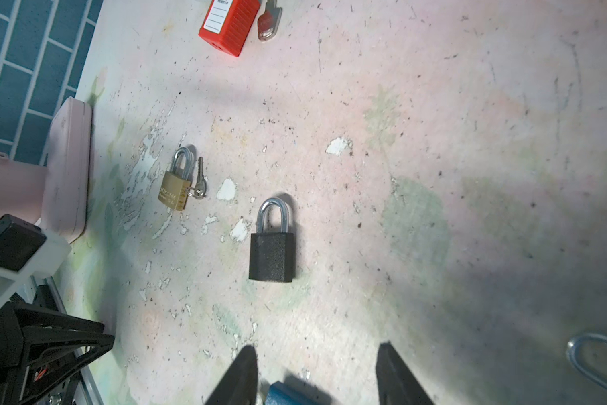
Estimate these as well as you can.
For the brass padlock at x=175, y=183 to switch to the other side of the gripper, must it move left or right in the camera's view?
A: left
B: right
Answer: B: right
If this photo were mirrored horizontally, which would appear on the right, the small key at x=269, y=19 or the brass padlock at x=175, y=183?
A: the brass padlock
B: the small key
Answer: A: the brass padlock
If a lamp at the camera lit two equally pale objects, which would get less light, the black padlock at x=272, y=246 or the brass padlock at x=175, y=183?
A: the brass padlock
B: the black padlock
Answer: A: the brass padlock
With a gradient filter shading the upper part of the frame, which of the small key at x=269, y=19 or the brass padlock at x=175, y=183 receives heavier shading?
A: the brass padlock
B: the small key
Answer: B: the small key
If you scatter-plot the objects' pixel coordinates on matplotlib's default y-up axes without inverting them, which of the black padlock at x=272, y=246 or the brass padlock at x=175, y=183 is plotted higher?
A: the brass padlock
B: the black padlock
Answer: B: the black padlock
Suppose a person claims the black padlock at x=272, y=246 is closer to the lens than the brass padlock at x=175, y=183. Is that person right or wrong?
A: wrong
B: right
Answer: B: right
